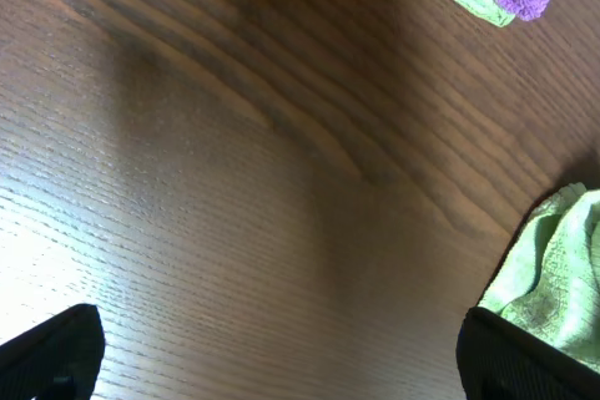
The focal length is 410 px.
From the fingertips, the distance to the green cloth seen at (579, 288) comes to 27cm.
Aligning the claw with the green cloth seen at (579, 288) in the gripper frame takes 20cm to the right and 11cm down.
